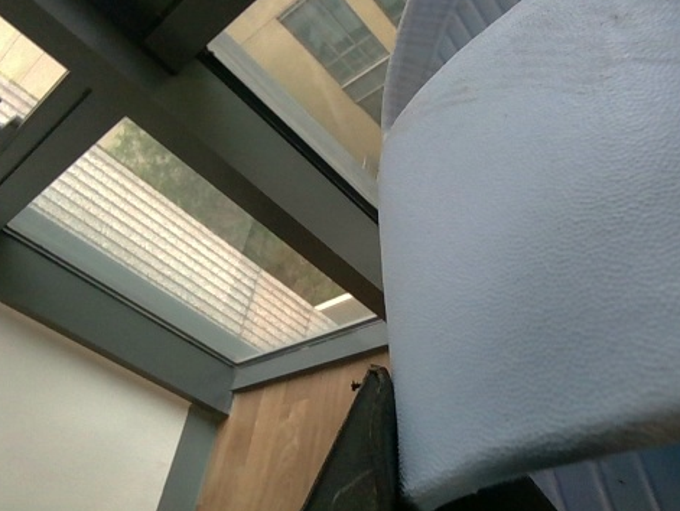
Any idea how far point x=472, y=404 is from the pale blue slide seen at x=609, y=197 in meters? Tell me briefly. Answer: About 0.028 metres apart.
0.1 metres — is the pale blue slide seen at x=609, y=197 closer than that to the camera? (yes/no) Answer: Yes.
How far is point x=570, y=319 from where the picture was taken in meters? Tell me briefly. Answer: Around 0.062 metres.
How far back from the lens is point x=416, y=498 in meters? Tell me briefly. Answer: It's about 0.070 metres away.
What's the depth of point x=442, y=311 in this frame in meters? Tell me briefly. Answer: 0.075 metres from the camera.
